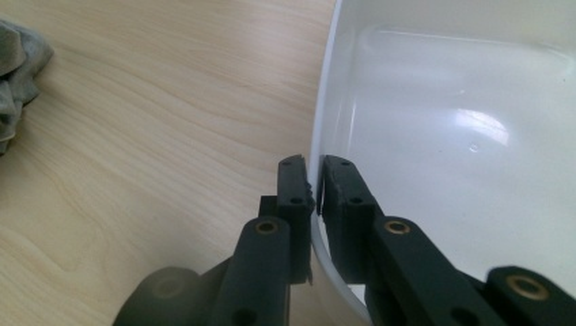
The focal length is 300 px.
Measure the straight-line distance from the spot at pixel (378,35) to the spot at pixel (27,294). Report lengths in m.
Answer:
0.294 metres
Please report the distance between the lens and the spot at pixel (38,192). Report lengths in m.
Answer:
0.197 metres
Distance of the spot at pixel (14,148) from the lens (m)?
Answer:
0.219 metres
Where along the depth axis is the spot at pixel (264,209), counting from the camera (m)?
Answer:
0.086 metres
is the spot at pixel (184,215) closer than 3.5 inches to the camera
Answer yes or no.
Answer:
no
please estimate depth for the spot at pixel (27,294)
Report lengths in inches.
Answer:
6.4 inches
